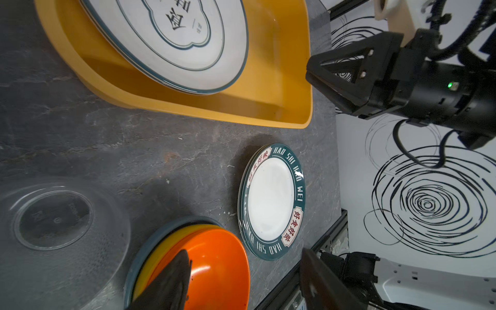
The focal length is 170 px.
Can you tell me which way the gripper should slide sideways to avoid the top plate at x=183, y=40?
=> Right
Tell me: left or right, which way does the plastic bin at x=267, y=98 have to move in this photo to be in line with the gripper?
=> Left
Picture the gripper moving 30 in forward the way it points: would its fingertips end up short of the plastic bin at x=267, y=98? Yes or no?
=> No
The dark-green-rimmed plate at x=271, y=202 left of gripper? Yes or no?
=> No
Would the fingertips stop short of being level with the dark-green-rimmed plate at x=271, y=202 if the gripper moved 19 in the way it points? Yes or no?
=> No
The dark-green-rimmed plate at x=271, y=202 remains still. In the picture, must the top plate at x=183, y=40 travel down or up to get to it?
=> Down
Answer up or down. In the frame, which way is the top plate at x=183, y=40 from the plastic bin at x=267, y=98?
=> Up
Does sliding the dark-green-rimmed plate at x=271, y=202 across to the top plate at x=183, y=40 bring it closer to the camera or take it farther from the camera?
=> Closer
